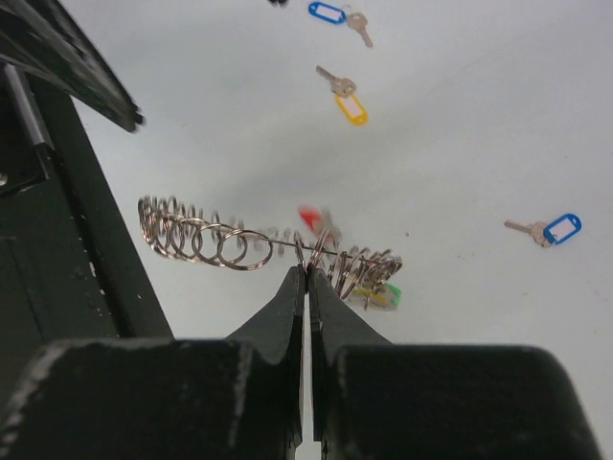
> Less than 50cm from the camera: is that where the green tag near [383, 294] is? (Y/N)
Y
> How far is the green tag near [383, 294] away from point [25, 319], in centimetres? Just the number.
33.2
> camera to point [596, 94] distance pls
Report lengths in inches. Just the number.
17.8
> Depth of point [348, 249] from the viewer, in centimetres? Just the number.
37.7
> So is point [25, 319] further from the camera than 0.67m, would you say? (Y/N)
N
